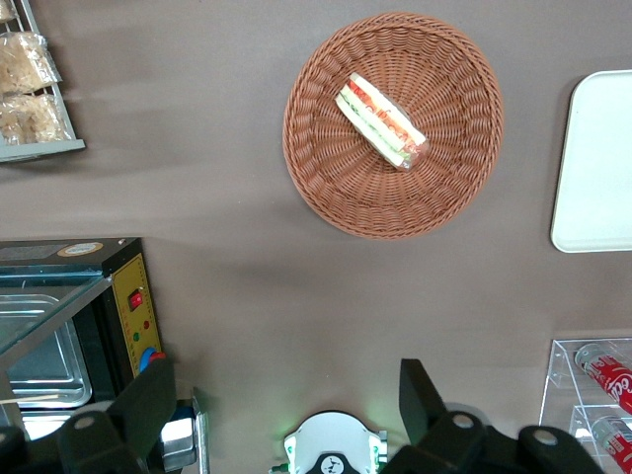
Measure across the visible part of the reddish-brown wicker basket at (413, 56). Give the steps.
Real span: about 28.8 cm
Edges: (283, 125), (502, 125)
Apparent span = 502 - 283 = 219 px
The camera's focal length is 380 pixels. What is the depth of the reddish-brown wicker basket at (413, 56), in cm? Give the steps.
Distance from the camera = focal length * real span / apparent span = 380 * 28.8 / 219 = 50.0 cm
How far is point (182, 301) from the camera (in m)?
0.666
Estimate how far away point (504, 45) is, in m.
0.523
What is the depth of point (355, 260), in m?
0.632
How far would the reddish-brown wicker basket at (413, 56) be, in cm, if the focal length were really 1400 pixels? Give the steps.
Distance from the camera = focal length * real span / apparent span = 1400 * 28.8 / 219 = 184.1 cm
